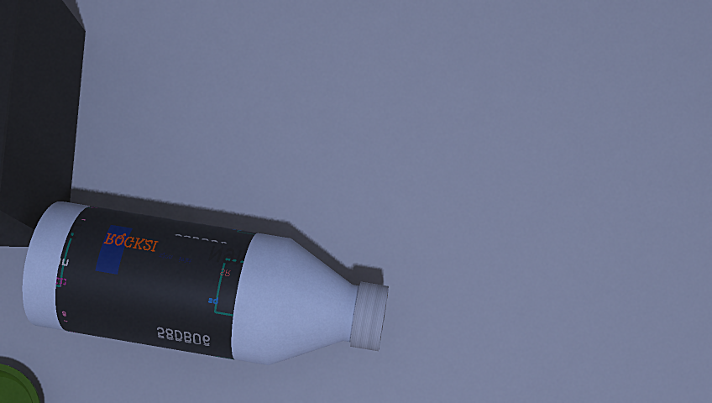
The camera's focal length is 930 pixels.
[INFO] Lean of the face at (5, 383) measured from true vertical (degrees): 90 deg
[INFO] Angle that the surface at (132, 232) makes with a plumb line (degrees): 55 deg
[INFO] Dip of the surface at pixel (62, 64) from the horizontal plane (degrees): 90 deg
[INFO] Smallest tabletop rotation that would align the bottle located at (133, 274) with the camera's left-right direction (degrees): 10 deg
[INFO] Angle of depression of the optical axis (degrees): 76 deg
